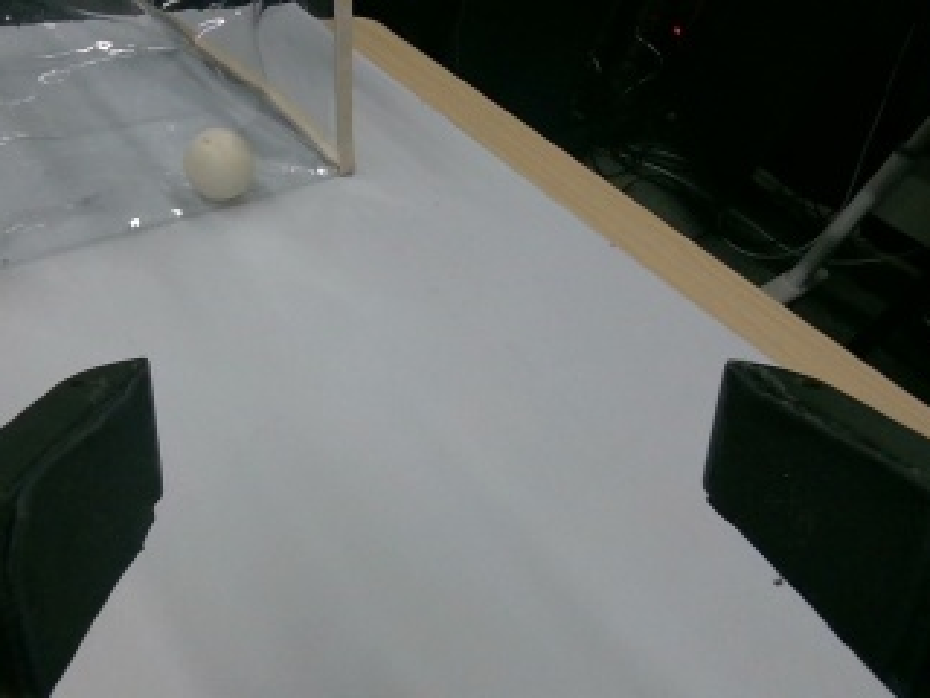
### Planning a pinch grasp on the white ball @ (219, 167): how wide is it? Roughly is fine.
I'd estimate 4 centimetres.

### Find the distance between the white ball @ (219, 167) and the camera. Roughly is fine.
Maybe 36 centimetres.

